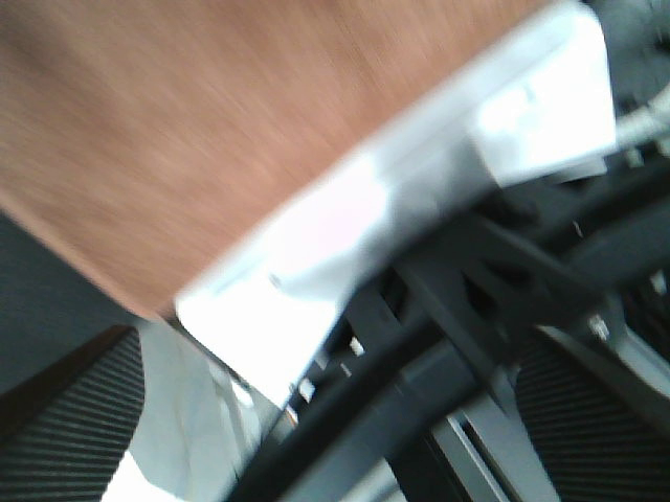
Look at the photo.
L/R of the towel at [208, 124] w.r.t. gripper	left
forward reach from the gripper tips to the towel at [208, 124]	3.4 in
